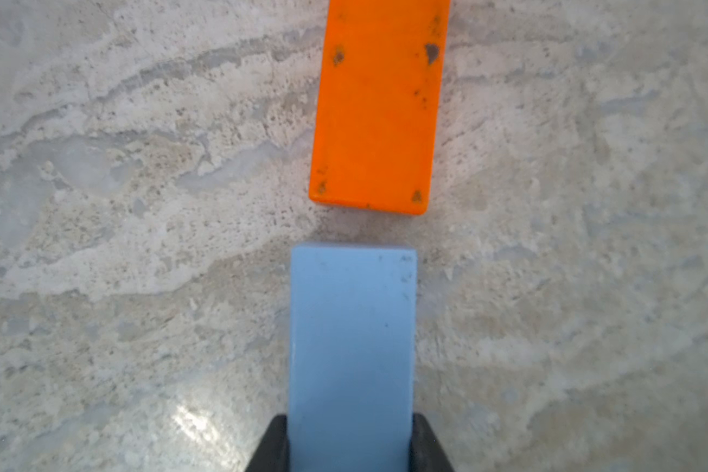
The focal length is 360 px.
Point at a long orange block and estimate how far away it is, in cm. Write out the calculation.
Position in the image: (384, 53)
Opposite edges: (324, 46), (443, 59)
Apparent span = √((443 − 324)² + (59 − 46)²) = 120 px
True span ≈ 2.9 cm
Depth = focal length × true span ÷ apparent span = 360 × 2.9 ÷ 120 = 8.7 cm
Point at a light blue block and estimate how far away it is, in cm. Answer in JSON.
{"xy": [353, 331], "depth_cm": 8.5}
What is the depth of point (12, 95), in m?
0.103
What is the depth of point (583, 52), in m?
0.101
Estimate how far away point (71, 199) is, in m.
0.102
